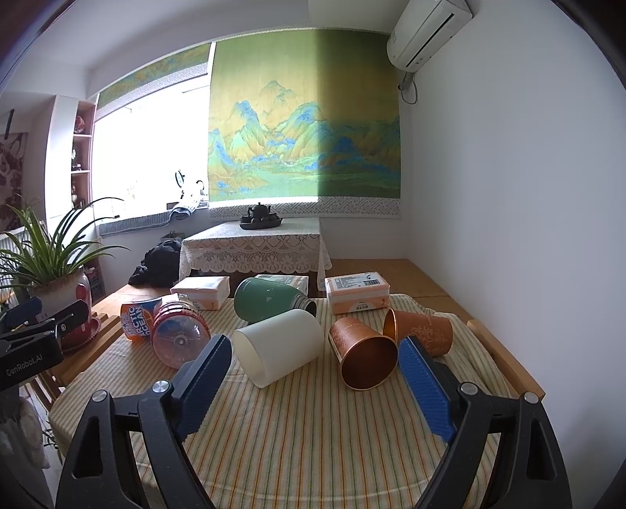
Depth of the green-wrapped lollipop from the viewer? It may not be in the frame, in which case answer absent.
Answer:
absent
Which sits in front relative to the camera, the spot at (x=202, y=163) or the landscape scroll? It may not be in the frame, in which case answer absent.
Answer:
The landscape scroll.
